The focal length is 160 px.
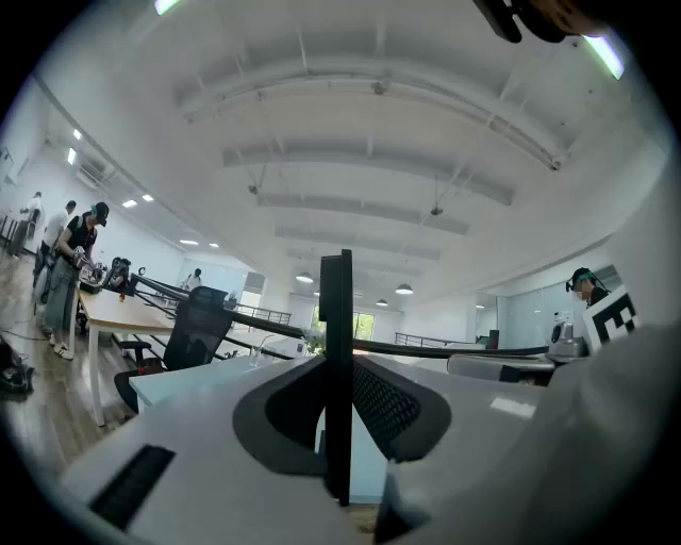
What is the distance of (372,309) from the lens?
735.0 centimetres

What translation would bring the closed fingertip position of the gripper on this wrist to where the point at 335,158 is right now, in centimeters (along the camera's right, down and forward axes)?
(-7.2, -194.4, 217.8)

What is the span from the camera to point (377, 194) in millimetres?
3056

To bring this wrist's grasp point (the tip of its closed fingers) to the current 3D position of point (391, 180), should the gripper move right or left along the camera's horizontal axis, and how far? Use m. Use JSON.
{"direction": "right", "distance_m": 0.933}

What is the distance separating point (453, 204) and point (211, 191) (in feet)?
15.931

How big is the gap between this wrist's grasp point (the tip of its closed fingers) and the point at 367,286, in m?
6.900

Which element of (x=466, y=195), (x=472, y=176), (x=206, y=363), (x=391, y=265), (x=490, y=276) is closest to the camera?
(x=206, y=363)

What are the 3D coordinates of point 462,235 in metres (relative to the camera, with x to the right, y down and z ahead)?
(3.057, -0.958, 3.395)

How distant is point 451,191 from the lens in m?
2.409

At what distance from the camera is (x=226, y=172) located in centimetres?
260.9

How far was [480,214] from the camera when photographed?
2.660m

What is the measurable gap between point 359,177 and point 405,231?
1.956 meters

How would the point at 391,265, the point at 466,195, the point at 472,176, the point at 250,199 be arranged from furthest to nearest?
the point at 391,265 > the point at 250,199 > the point at 466,195 > the point at 472,176

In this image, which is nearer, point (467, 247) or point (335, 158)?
point (335, 158)

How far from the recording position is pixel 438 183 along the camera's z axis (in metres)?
2.348

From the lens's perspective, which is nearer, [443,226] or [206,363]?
[206,363]

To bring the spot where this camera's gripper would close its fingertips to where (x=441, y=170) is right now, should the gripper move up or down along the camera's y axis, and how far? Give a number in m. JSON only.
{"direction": "up", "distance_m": 1.741}

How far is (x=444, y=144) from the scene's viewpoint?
1667mm

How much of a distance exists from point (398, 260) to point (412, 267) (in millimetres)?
667

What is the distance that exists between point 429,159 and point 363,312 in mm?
6527

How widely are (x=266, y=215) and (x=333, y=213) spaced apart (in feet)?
6.612

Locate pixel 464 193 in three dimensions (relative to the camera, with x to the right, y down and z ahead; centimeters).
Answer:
(225.7, -146.8, 230.4)

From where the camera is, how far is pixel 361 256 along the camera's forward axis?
17.681 ft

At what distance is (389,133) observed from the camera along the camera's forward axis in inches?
70.12

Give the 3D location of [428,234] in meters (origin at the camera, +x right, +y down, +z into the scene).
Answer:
(2.307, -1.028, 3.825)

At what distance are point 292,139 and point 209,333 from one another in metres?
2.868

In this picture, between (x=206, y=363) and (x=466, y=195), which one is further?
(x=466, y=195)
